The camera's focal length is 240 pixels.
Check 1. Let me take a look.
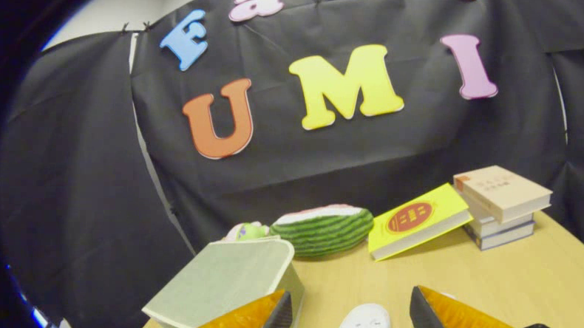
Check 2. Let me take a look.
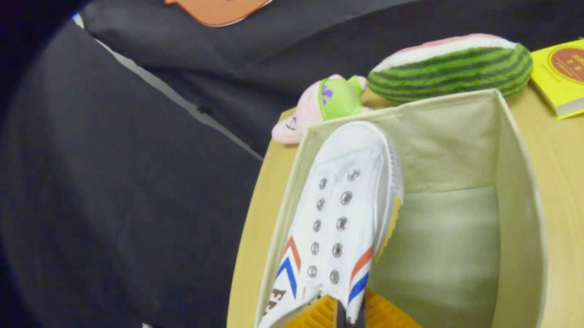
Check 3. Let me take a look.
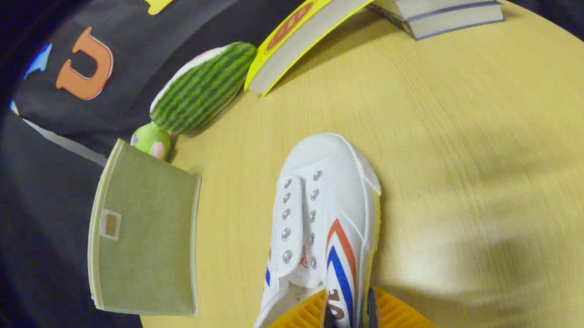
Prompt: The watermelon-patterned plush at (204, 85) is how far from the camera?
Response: roughly 42.8 cm

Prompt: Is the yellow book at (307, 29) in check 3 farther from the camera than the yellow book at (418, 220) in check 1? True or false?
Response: false

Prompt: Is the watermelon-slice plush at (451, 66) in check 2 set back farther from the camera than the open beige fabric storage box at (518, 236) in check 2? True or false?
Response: true

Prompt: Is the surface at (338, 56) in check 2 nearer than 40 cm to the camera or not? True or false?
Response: false

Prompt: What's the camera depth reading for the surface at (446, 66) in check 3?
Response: roughly 21.7 cm

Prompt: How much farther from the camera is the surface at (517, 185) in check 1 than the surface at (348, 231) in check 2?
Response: 23.7 cm

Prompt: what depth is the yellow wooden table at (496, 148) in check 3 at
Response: roughly 14.8 cm

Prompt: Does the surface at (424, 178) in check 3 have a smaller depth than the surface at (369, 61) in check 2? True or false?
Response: true

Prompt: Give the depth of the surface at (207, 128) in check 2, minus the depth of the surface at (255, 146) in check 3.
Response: 47.0 cm

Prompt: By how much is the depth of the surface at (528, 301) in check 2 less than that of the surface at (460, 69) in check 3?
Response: 14.8 cm

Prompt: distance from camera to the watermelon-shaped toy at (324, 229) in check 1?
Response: roughly 57.3 cm

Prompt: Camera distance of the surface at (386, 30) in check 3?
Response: roughly 32.9 cm

